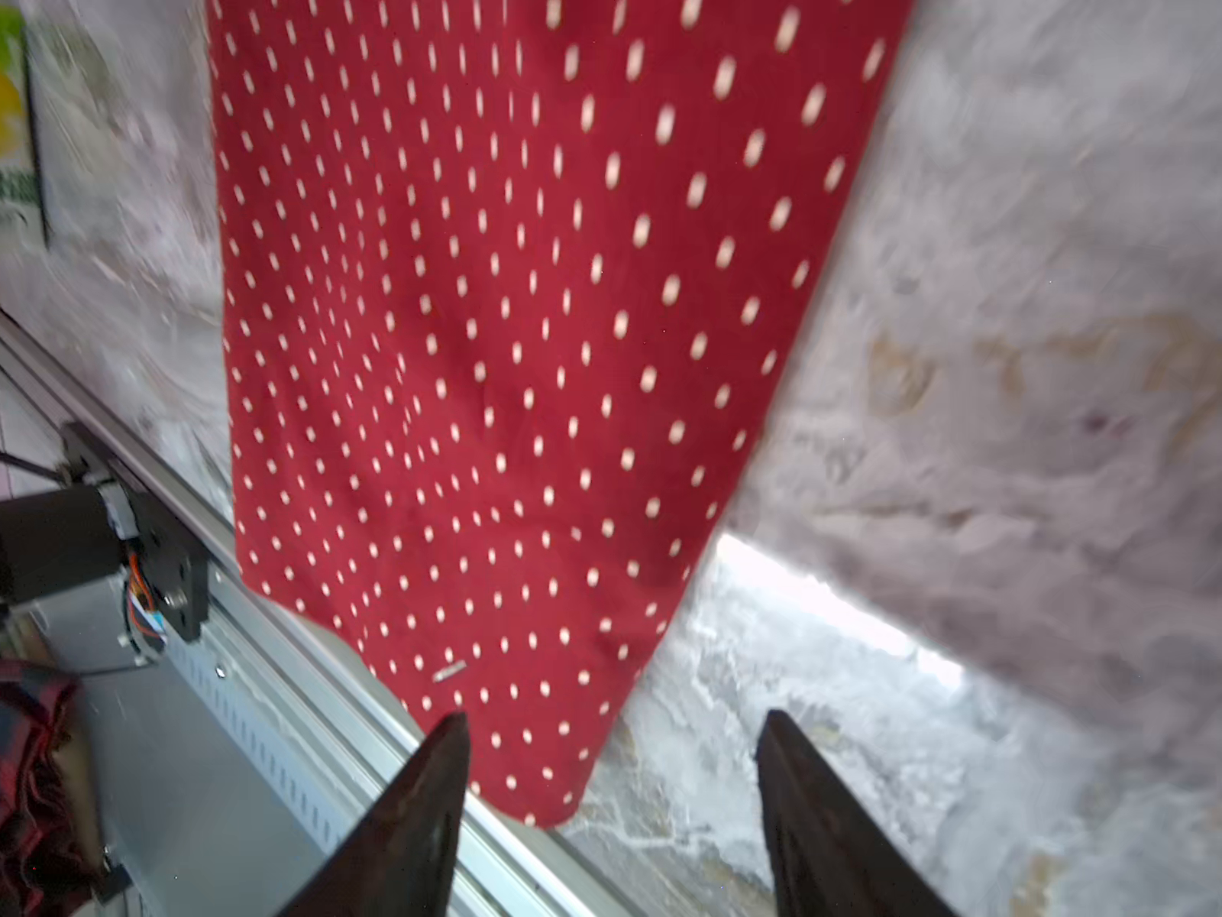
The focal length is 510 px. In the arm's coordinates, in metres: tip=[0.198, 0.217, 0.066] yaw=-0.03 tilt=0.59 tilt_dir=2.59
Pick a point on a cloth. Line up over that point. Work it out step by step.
Cloth: at (531, 196)
Going straight down, the gripper lands at: (714, 606)
Offset right in the picture ≈ -0.052 m
Offset up in the picture ≈ 0.105 m
Picture right, in the arm's axes = (cos(yaw), sin(yaw)) = (cos(-0.03), sin(-0.03)) = (1.000, -0.030)
Picture up, in the arm's axes = (-sin(yaw), cos(yaw)) = (0.030, 1.000)
Move = offset right × picture right + offset up × picture up = -0.052 × (1.000, -0.030) + 0.105 × (0.030, 1.000) = (-0.049, 0.107) m
Target = tip + move = (0.198, 0.217) + (-0.049, 0.107) = (0.149, 0.324) m
Distance to move = √((-0.049)² + 0.107²) = 0.118 m
Lined up before the move (within 0.02 m)? 0.118 ≥ 0.02, so no
